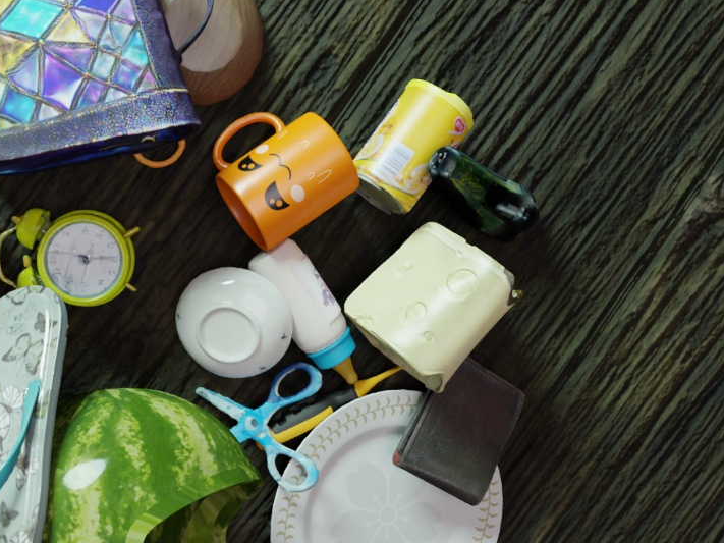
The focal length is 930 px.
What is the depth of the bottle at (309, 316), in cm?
82.7
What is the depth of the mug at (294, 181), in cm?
79.8
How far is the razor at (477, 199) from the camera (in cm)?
81.6
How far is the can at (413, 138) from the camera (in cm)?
81.6
